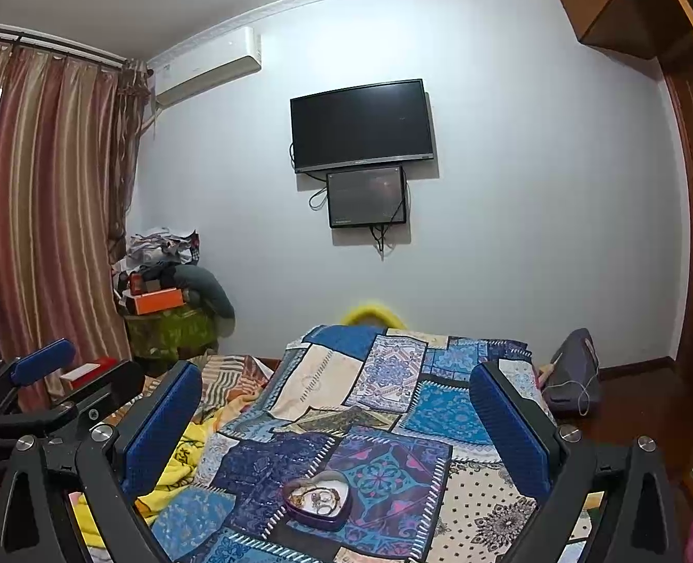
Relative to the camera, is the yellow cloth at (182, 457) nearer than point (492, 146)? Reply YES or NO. YES.
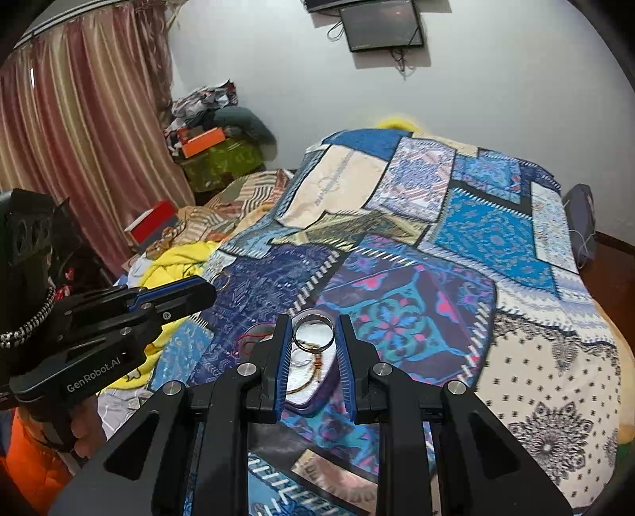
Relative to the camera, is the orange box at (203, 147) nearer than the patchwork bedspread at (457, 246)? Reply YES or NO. NO.
